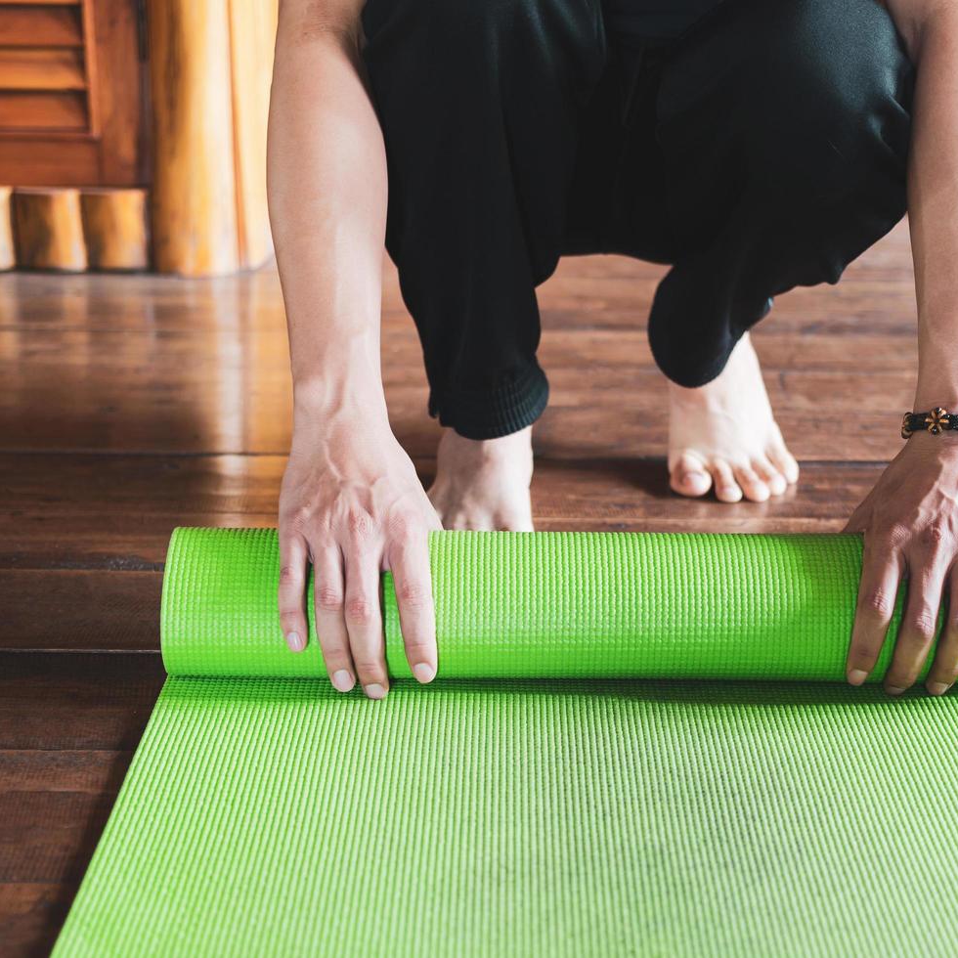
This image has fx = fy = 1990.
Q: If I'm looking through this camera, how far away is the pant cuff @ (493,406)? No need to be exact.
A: Approximately 140 centimeters.
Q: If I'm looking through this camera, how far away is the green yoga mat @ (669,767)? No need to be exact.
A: Approximately 113 centimeters.
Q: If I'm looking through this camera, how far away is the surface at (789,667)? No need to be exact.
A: Approximately 118 centimeters.
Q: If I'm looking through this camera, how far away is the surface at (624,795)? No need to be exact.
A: Approximately 111 centimeters.
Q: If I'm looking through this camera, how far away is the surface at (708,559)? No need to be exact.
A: Approximately 119 centimeters.
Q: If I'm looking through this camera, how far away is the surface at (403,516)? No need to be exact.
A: Approximately 115 centimeters.
